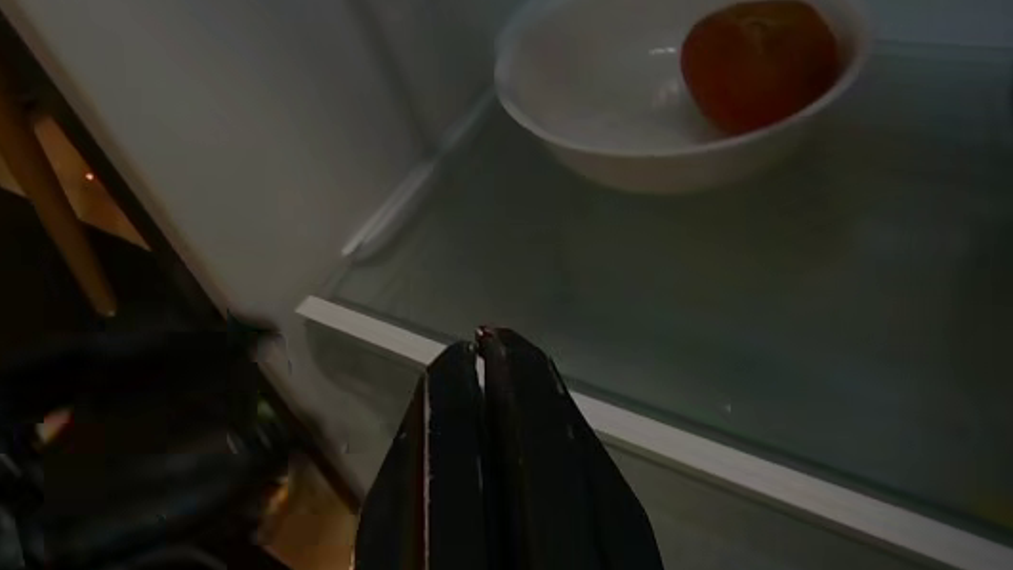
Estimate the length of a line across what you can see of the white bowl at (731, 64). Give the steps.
Physical size ~ 14.4 cm
Edge pixels: (507, 108), (870, 38)
Size in pixels = sqrt((870 - 507)**2 + (108 - 38)**2) = 370 px
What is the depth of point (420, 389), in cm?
9.1
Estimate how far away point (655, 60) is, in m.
0.380
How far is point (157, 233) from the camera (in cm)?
32.0
